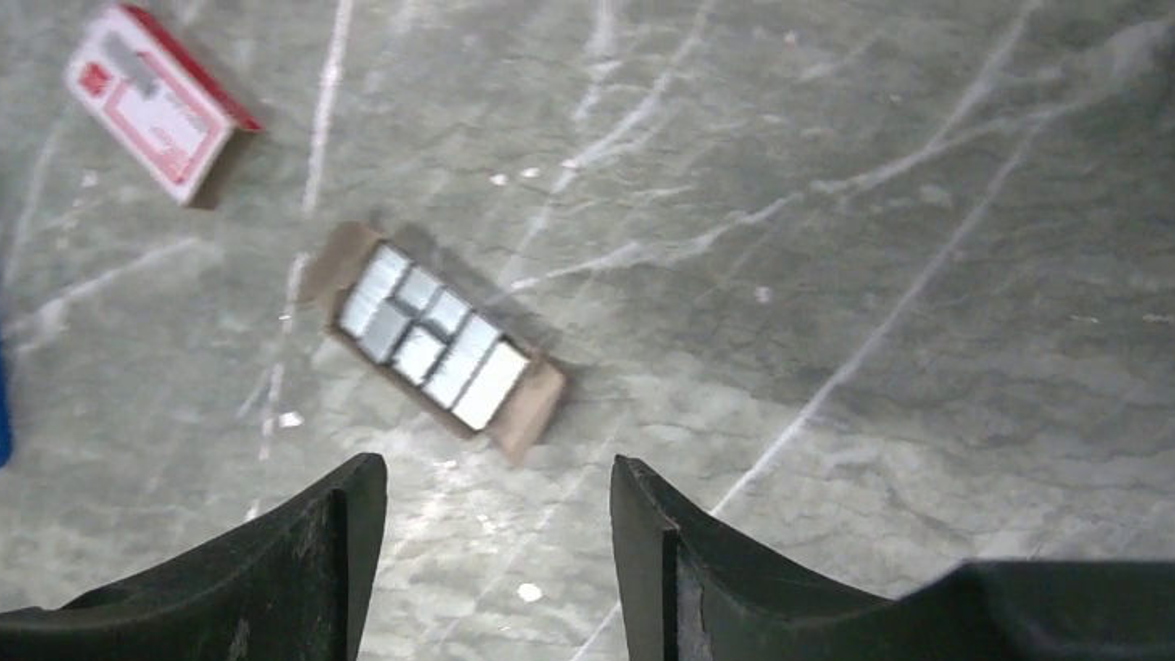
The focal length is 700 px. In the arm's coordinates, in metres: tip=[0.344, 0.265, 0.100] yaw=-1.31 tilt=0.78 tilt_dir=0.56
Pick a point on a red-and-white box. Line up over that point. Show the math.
Red-and-white box: at (171, 113)
Going straight down, the gripper lands at: (585, 404)
Gap right in the picture ≈ -0.146 m
Gap up in the picture ≈ 0.100 m
Picture right, in the arm's axes = (cos(yaw), sin(yaw)) = (cos(-1.31), sin(-1.31)) = (0.258, -0.966)
Picture up, in the arm's axes = (-sin(yaw), cos(yaw)) = (0.966, 0.258)
Move = gap right × picture right + gap up × picture up = -0.146 × (0.258, -0.966) + 0.100 × (0.966, 0.258) = (0.059, 0.167) m
Target = tip + move = (0.344, 0.265) + (0.059, 0.167) = (0.403, 0.432) m
Length of the move = √(0.059² + 0.167²) = 0.177 m
Lined up to begin with (within 0.02 m)? 0.177 ≥ 0.02, so no
